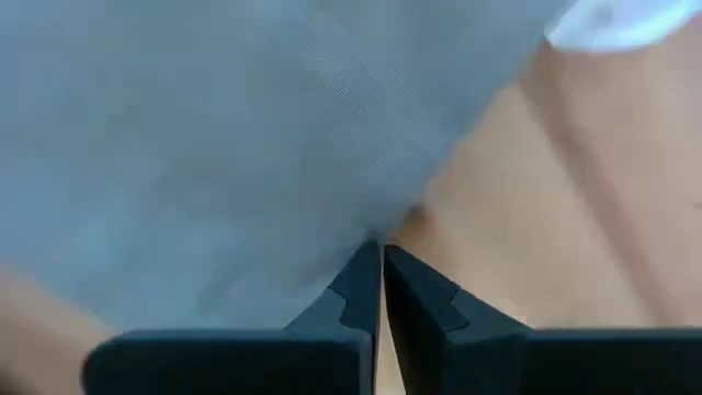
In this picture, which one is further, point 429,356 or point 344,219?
point 344,219

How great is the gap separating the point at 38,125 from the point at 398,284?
0.330ft

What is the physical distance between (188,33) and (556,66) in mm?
102

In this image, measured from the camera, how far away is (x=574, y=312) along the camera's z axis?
0.403ft

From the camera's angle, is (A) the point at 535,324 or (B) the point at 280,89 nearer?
(B) the point at 280,89

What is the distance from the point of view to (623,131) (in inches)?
4.29

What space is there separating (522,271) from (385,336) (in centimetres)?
5.0

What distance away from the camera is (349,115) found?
0.325 feet

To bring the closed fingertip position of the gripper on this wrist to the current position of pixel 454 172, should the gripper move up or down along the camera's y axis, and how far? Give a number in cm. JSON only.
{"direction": "up", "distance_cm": 2.7}

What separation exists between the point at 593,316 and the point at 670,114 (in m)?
0.071

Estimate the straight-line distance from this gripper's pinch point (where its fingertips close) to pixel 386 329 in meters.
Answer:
0.024

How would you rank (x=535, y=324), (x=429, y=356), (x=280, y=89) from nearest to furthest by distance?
(x=429, y=356), (x=280, y=89), (x=535, y=324)

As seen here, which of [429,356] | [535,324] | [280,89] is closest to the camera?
[429,356]

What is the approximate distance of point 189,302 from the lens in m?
0.107

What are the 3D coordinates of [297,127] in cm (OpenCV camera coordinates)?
(-1.5, -2.0, 9.8)

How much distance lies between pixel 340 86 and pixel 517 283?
3.35 inches

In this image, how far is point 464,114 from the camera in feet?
0.336

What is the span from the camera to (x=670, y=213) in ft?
0.386

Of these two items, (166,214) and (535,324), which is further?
(535,324)

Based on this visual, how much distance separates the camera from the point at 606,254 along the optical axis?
0.390ft

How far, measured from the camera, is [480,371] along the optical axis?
4.6cm

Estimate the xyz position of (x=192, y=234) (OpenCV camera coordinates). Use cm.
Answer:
(-4.6, 1.0, 10.1)

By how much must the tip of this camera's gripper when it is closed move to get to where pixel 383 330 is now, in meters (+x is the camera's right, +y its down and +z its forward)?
(0.000, 0.024, 0.007)

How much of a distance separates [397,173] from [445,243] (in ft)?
0.090

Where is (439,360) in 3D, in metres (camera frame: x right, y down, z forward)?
(0.015, 0.027, 0.061)

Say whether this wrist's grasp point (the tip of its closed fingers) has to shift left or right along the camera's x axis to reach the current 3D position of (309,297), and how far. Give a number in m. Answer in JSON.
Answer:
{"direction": "left", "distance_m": 0.024}

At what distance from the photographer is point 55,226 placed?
0.097 meters
